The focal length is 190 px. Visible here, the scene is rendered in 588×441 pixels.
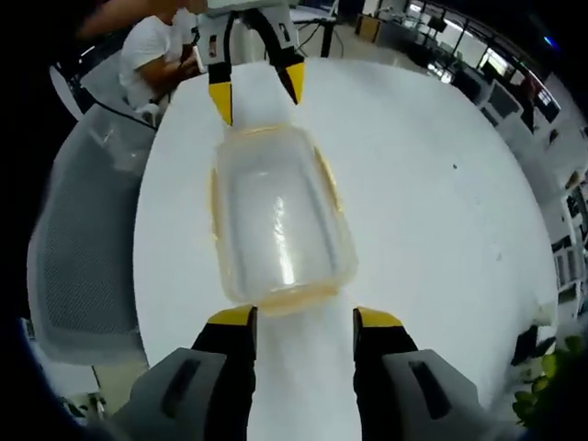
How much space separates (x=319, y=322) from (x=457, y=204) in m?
0.293

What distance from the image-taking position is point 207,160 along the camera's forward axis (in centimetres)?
26.1

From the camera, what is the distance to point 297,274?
0.677 ft

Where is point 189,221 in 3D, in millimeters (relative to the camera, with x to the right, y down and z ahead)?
(-146, -2, 223)

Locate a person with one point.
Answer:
(152, 50)

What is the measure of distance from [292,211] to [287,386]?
0.206m

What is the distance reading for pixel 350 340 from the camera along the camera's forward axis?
18.0 centimetres

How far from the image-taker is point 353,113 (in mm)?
320

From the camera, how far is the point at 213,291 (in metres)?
0.193

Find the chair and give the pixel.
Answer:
(88, 249)

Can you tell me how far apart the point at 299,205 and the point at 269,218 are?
0.039m

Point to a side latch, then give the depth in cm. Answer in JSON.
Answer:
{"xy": [326, 174], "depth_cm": 25.9}

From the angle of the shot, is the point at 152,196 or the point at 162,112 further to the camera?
the point at 162,112

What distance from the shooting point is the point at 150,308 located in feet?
0.574

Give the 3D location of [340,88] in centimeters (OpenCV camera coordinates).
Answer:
(8.7, -30.7, 36.0)

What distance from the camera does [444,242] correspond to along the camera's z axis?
0.229 metres

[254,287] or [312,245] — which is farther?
[312,245]

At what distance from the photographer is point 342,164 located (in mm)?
266

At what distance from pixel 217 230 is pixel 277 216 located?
7.7 cm

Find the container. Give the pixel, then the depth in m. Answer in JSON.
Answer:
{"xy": [280, 216], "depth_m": 0.231}
